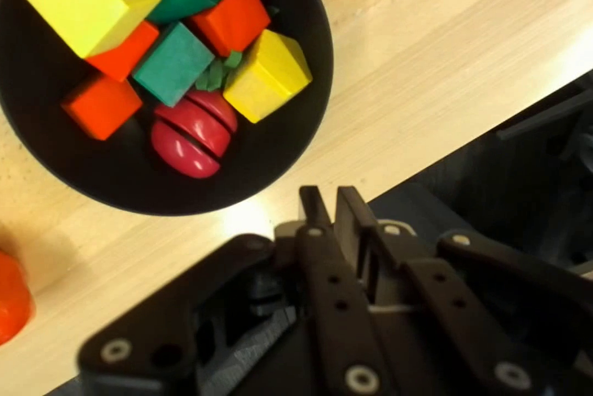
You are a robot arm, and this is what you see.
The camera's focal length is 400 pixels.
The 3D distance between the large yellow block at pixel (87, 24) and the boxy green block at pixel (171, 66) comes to 2 inches.
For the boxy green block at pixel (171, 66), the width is 1 inch.
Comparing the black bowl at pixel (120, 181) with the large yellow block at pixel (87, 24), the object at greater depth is the black bowl.
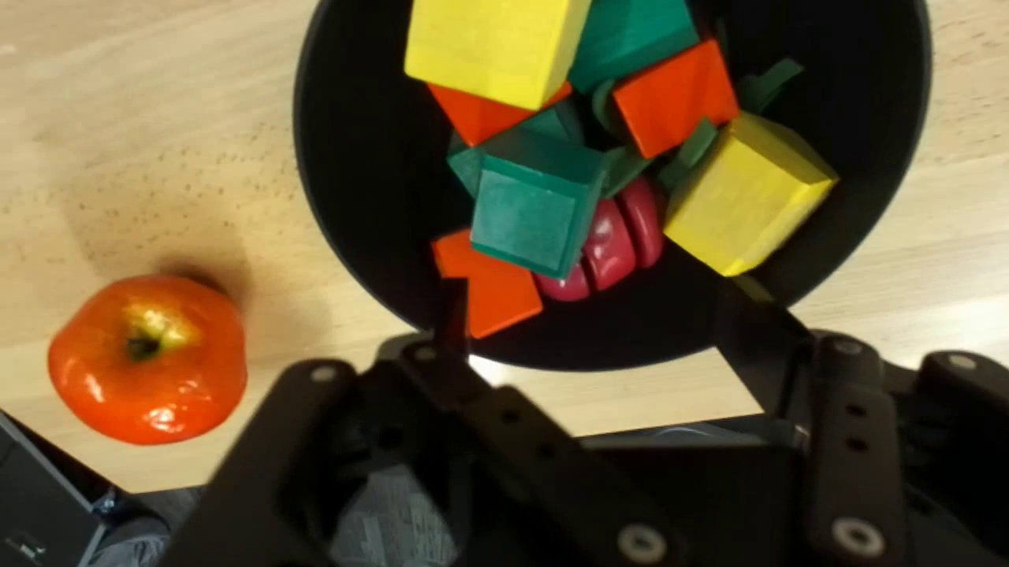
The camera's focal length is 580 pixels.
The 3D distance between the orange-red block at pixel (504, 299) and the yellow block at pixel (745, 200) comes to 3 inches.
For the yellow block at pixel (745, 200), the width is 2 inches.
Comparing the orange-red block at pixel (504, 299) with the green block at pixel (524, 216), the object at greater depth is the orange-red block.
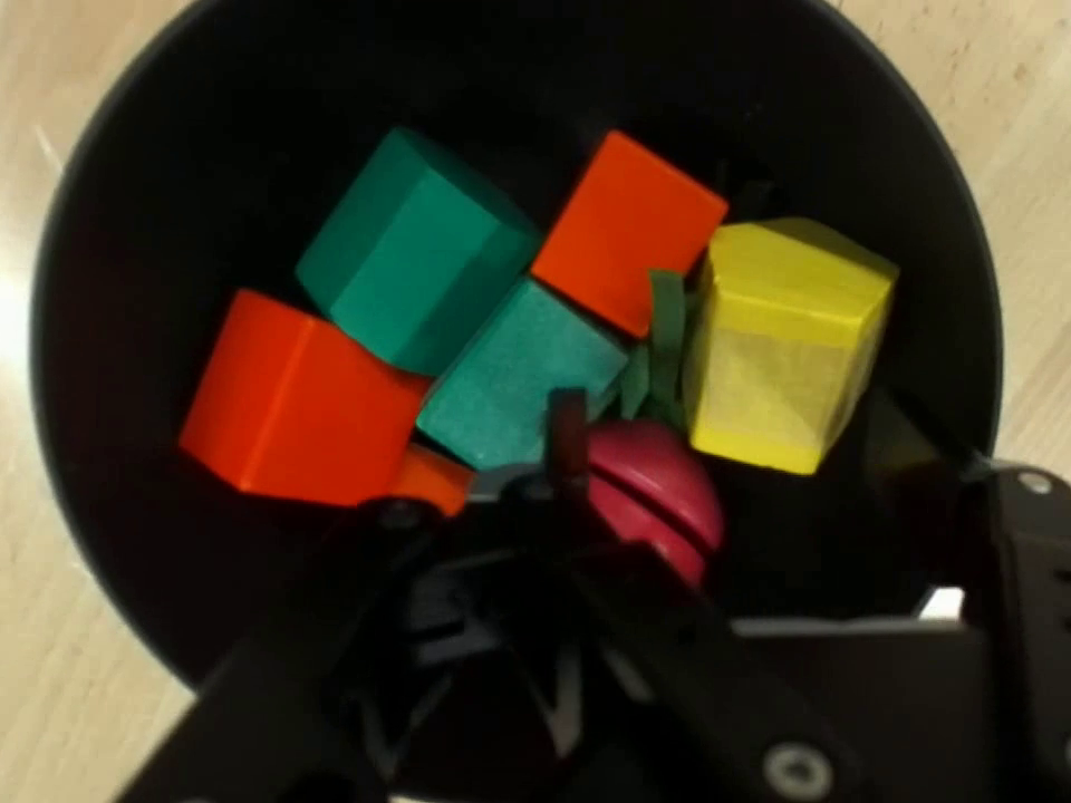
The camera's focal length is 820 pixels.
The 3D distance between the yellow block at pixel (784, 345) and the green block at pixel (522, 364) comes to 2 inches.
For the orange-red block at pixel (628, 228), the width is 1 inch.
